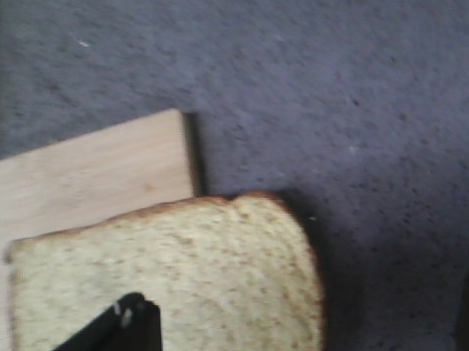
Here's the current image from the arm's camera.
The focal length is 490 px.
As pictured, are the gripper fingers to the right or the left of the cutting board at (87,179)?
Answer:
Right.
Would a person carrying the cutting board at (87,179) over to the bread at (226,266) have to move it toward the right or the left side of the photo?
Answer:
Right.
For the cutting board at (87,179) to reach the bread at (226,266), which vertical direction in the image does it need to move?
Answer:
Down.
